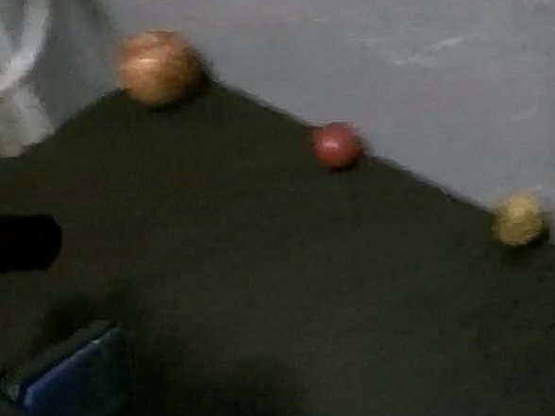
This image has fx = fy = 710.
gripper opening for the brownish-orange apple - 71mm
the small red fruit @ (336, 145) camera depth - 461mm
farther one between the small yellow fruit @ (516, 218) and the brownish-orange apple - The brownish-orange apple
Distance (the small yellow fruit @ (516, 218), the small red fruit @ (336, 145)) - 138mm
